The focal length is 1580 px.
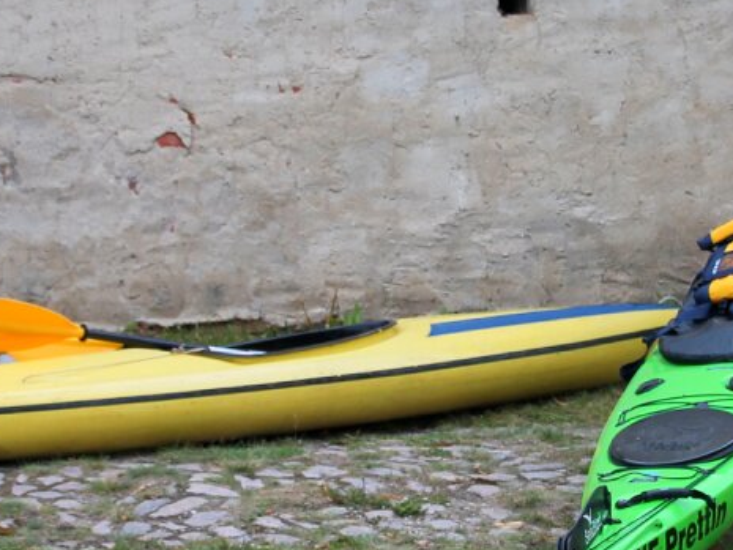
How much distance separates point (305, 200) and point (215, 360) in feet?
5.92

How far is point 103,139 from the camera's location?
7708 millimetres

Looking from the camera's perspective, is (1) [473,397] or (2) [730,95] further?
(2) [730,95]

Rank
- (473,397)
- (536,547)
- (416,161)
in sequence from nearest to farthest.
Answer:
(536,547) < (473,397) < (416,161)

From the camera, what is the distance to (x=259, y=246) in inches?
312

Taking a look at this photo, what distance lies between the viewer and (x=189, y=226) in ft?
25.7

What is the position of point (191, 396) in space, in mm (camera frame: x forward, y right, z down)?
(6041, -669, 464)

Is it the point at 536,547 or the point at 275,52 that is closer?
the point at 536,547

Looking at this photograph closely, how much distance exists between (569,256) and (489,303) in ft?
1.63

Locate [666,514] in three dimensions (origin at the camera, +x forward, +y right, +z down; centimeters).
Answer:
(403, 76, 61)

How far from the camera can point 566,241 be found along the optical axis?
27.1 ft

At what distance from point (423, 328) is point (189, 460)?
1.51 m

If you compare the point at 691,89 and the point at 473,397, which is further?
the point at 691,89

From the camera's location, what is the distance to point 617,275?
27.3ft

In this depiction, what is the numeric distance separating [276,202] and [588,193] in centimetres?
164

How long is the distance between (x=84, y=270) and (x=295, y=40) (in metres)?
1.55

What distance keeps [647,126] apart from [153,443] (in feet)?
11.6

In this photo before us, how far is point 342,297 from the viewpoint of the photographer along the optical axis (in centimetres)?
801

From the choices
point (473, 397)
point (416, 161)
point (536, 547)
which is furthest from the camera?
point (416, 161)

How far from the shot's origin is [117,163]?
7.72 metres

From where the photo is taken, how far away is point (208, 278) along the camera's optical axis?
7.86 m

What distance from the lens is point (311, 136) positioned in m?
7.95

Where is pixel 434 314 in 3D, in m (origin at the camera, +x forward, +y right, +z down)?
(8.06, 0.34, 0.20)
